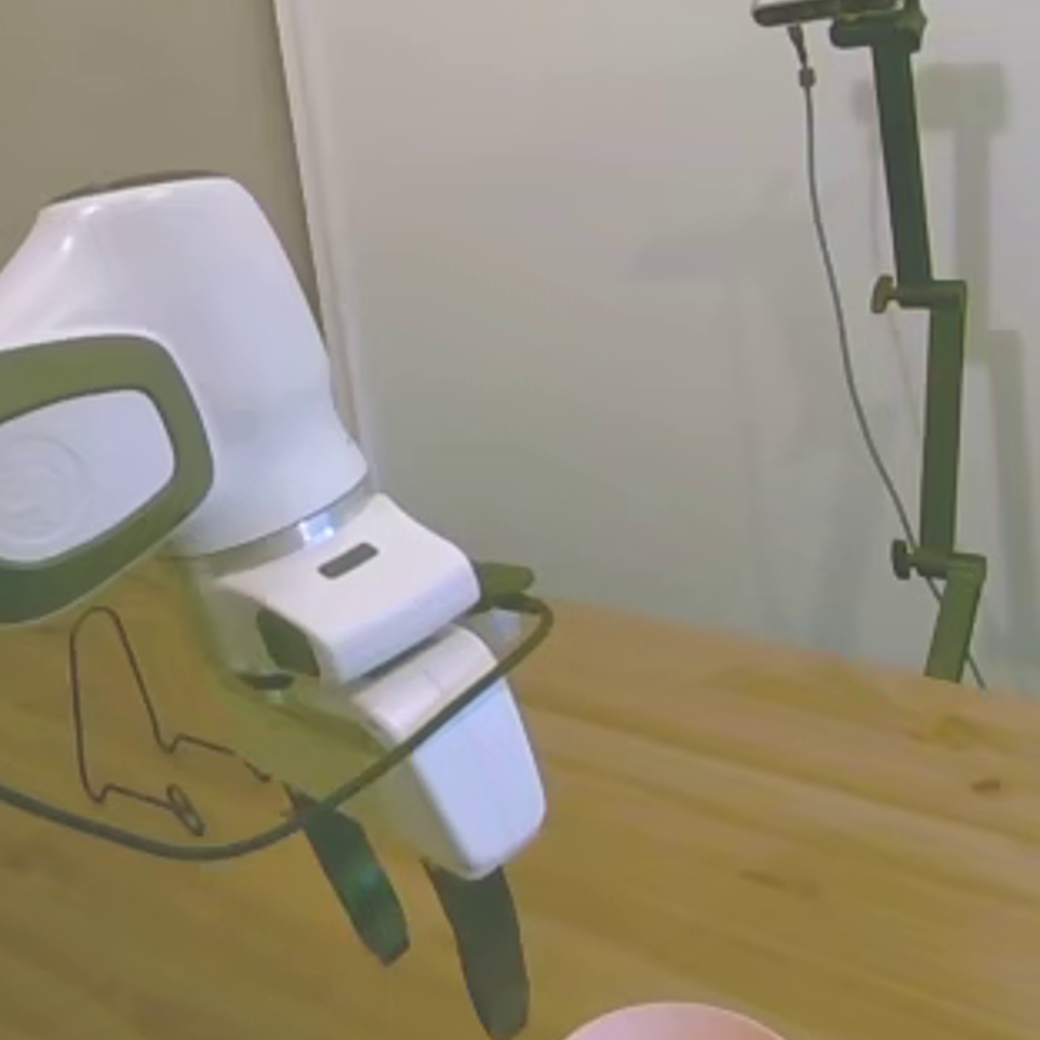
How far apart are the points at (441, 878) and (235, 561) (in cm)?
13.8
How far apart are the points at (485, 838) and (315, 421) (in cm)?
15.3
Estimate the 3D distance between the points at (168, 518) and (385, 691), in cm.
9.0
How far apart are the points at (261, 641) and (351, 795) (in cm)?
8.1
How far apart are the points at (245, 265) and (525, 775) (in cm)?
19.8
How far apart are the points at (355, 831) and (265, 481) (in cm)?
19.2
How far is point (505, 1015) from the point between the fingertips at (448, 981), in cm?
5.0
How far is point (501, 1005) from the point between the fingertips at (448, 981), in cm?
5.2
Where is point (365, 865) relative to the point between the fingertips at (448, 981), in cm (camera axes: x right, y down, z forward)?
-3.5, -3.9, 2.6
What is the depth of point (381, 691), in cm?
42.6
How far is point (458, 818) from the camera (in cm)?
42.5
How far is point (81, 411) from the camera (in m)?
0.41
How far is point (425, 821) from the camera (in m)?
0.45
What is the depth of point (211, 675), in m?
0.57
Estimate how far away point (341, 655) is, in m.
0.42
